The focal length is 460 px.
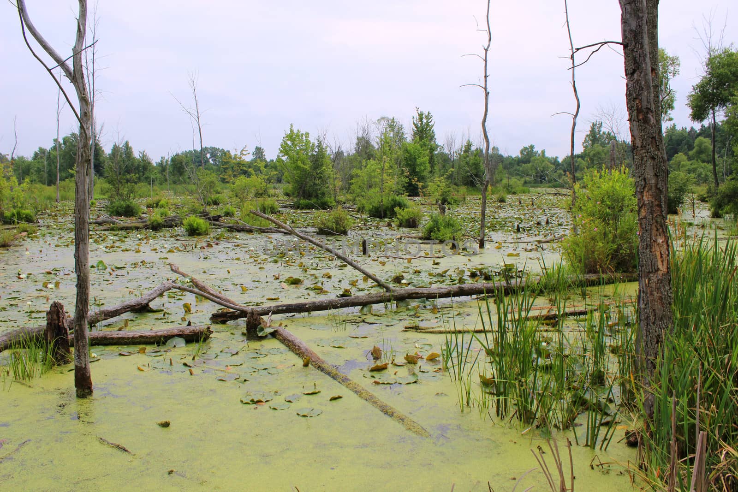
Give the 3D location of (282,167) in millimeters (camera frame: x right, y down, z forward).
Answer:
(-4329, -3948, 23047)

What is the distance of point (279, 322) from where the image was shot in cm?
437

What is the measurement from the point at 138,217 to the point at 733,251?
17066mm

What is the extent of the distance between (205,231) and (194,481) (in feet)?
37.3

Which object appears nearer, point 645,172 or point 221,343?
point 645,172

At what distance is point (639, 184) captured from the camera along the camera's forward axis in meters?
1.91

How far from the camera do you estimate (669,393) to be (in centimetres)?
191

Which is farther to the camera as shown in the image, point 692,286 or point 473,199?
point 473,199

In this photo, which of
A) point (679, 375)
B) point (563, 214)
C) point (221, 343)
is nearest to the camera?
point (679, 375)

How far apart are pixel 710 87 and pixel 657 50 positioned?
63.9 ft

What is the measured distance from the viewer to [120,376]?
3.08 metres

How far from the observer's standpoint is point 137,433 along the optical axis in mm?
2342

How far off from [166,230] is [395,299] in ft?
36.0

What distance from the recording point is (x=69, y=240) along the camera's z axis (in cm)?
1105

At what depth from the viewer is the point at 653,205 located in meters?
1.88

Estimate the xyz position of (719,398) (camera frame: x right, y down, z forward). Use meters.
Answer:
(1.40, 0.61, 1.84)

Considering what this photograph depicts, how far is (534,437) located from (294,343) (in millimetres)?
1911

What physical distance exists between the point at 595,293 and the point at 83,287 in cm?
479

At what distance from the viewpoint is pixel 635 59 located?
1.88m

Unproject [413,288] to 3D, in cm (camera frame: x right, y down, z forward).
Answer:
(47, 44, 481)

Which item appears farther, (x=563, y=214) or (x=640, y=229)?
(x=563, y=214)

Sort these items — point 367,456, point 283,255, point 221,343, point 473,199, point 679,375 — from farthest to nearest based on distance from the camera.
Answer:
point 473,199
point 283,255
point 221,343
point 367,456
point 679,375

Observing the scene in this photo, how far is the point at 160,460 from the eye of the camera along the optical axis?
210 centimetres
